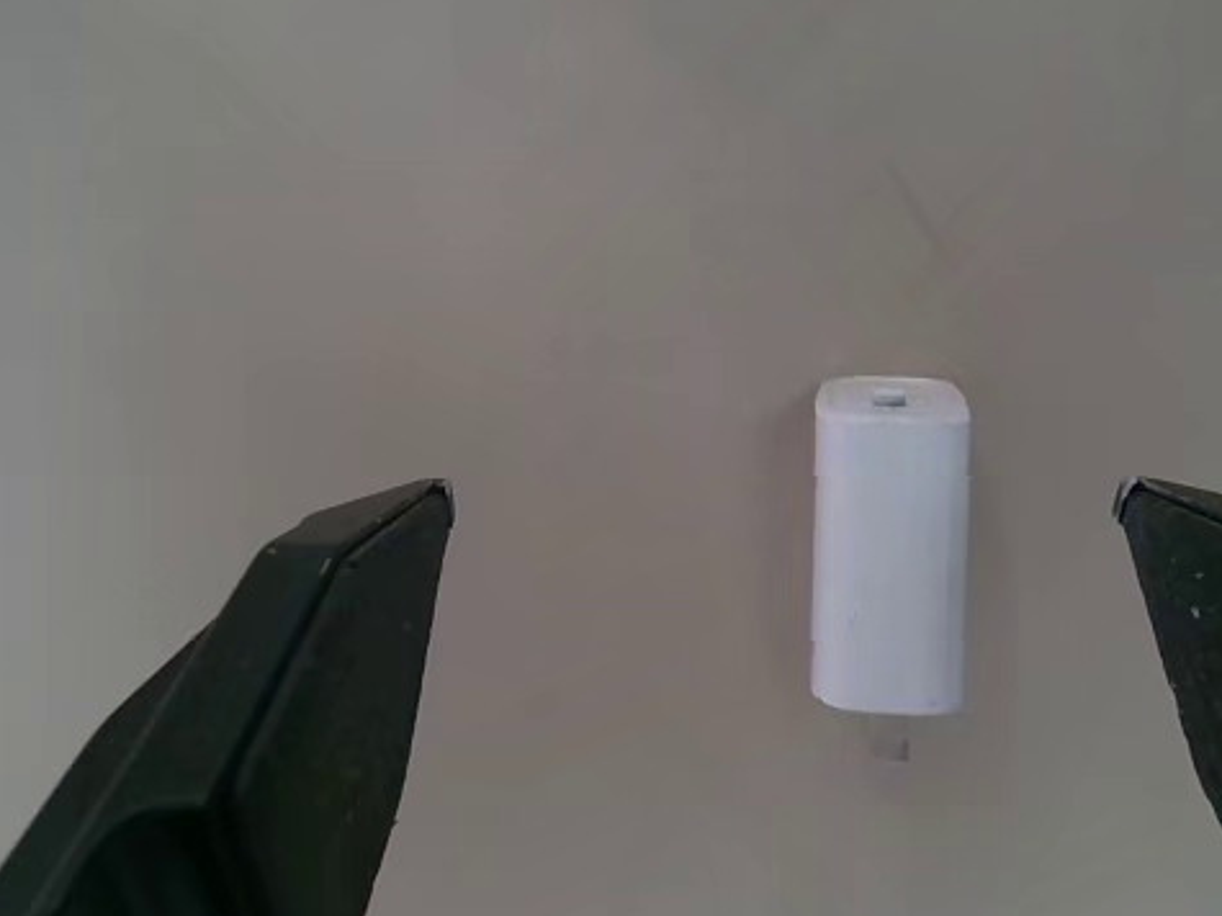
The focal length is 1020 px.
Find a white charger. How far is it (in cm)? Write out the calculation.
Location: (893, 546)
Edge pixels: (815, 544), (966, 548)
Apparent size = √((966 − 815)² + (548 − 544)²) = 151 px
Real size ≈ 2.2 cm
Depth = focal length × real size / apparent size = 1020 × 2.2 / 151 = 14.9 cm
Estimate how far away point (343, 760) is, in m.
0.07
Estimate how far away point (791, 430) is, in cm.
17.1
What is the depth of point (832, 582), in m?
0.15
